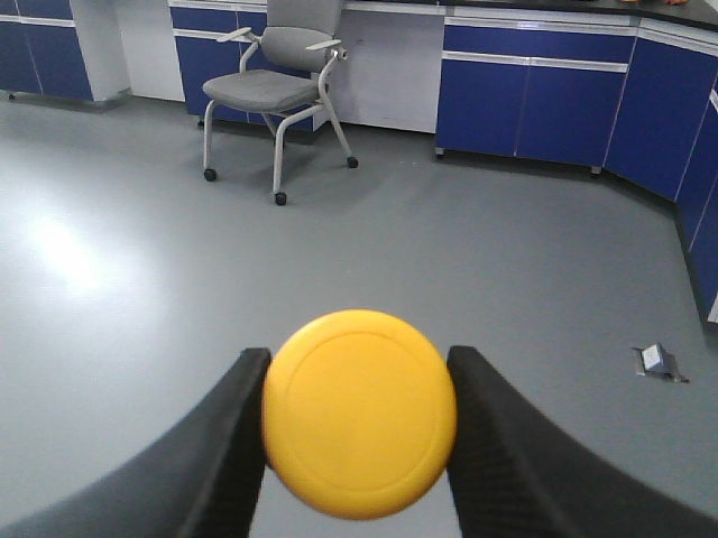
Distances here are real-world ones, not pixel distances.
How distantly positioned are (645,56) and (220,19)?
196.2cm

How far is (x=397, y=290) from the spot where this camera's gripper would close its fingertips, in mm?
1757

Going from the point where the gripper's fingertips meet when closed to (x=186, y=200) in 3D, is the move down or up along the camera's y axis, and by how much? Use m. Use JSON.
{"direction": "up", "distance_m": 0.253}

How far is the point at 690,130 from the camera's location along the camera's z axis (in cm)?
211.7

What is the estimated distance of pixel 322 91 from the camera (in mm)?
2419

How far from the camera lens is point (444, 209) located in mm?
2358

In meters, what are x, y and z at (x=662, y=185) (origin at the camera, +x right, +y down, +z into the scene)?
(1.245, -0.267, 2.289)

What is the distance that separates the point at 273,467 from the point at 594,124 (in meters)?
2.686

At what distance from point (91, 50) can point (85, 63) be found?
82mm

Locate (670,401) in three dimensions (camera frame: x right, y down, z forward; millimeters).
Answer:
(810, 394, 1453)

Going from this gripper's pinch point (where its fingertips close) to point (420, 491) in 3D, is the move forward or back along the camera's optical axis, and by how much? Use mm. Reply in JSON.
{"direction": "back", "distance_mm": 24}

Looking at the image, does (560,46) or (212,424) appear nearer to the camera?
(212,424)

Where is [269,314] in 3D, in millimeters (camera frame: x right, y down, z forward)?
(-281, 203, 1760)

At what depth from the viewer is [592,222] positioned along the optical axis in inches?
88.95

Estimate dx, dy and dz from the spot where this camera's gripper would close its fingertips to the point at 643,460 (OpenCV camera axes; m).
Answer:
(0.663, 0.459, 1.180)

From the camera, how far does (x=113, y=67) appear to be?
344.1 centimetres

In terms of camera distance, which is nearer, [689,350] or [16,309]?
[689,350]

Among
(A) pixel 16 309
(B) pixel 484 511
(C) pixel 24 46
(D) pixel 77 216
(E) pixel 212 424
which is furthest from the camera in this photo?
(C) pixel 24 46

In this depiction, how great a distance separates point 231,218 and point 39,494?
4.211 ft

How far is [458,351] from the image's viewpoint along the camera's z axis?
10.7cm

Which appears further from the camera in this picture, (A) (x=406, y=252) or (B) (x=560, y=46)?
(B) (x=560, y=46)

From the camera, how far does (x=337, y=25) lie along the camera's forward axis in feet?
8.044

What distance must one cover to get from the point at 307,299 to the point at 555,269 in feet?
2.902

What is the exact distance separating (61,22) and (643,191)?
10.384 ft

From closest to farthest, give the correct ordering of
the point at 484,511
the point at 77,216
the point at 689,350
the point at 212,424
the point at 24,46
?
1. the point at 484,511
2. the point at 212,424
3. the point at 689,350
4. the point at 77,216
5. the point at 24,46

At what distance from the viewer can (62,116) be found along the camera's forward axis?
11.272 feet

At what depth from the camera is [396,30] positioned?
2.850m
